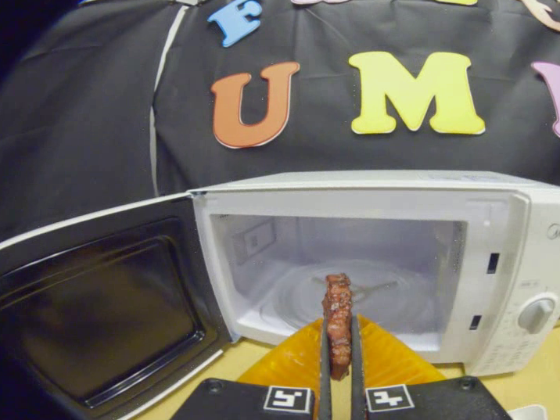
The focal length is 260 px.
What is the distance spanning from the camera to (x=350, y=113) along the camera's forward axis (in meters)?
0.605

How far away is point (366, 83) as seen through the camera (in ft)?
1.892

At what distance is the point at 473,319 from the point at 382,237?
29.7 cm

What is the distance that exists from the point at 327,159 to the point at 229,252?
420mm

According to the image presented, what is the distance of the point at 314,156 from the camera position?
0.659m

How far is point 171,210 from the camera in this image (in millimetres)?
271

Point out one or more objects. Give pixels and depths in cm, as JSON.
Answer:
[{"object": "white microwave", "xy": [531, 231], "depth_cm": 11.7}]

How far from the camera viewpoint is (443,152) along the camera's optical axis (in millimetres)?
509

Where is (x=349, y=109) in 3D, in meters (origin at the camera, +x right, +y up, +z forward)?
(0.173, 0.308, 0.606)

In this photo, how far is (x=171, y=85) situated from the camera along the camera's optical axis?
76.0 centimetres

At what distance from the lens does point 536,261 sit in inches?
4.59

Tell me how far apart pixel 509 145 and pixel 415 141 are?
0.262 meters

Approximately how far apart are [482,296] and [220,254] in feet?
1.020

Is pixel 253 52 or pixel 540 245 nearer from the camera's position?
pixel 540 245

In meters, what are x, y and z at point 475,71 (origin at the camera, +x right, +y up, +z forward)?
(0.494, 0.445, 0.421)

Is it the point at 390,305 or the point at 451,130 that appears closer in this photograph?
the point at 390,305

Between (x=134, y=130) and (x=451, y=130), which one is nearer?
(x=451, y=130)

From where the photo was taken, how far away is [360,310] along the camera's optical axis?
317 mm
